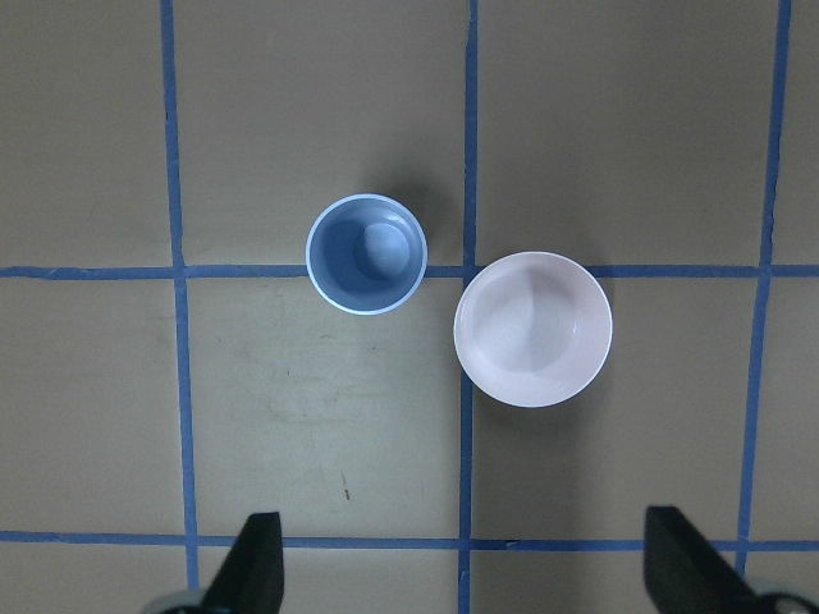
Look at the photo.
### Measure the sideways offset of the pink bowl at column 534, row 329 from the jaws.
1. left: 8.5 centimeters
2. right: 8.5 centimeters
2

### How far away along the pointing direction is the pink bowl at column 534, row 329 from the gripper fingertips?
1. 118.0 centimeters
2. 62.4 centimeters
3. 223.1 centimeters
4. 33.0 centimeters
4

